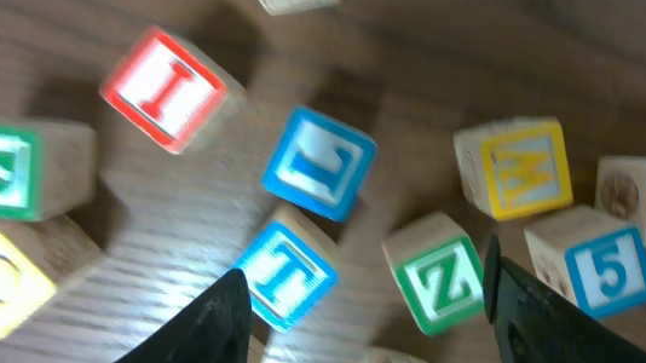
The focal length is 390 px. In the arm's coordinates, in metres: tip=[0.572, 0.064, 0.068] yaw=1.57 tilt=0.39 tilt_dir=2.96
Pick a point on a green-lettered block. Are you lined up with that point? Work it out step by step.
Green-lettered block: pixel (431, 253)
Going straight down, the gripper lands at: (346, 227)
Gap right in the image ≈ 0.029 m
Gap up in the image ≈ -0.003 m
Image right, in the arm's axes = (cos(yaw), sin(yaw)) = (cos(1.57), sin(1.57)) = (0.001, 1.000)
Image up, in the arm's axes = (-sin(yaw), cos(yaw)) = (-1.000, 0.001)
Move = gap right × image right + gap up × image up = 0.029 × (0.001, 1.000) + (-0.003) × (-1.000, 0.001) = (0.003, 0.029) m
New position = tip + move = (0.572, 0.064) + (0.003, 0.029) = (0.575, 0.093) m
Distance to move = √(0.003² + 0.029²) = 0.029 m
Lined up (within 0.02 m)? 0.029 ≥ 0.02, so no
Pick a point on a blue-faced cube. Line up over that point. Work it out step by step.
Blue-faced cube: pixel (321, 162)
Going straight down, the gripper lands at: (346, 227)
Gap right in the image ≈ -0.010 m
Gap up in the image ≈ 0.030 m
Image right, in the arm's axes = (cos(yaw), sin(yaw)) = (cos(1.57), sin(1.57)) = (0.001, 1.000)
Image up, in the arm's axes = (-sin(yaw), cos(yaw)) = (-1.000, 0.001)
Move = gap right × image right + gap up × image up = -0.010 × (0.001, 1.000) + 0.030 × (-1.000, 0.001) = (-0.030, -0.010) m
New position = tip + move = (0.572, 0.064) + (-0.030, -0.010) = (0.542, 0.054) m
Distance to move = √((-0.030)² + (-0.010)²) = 0.032 m
Lined up to begin with (within 0.02 m)? 0.032 ≥ 0.02, so no
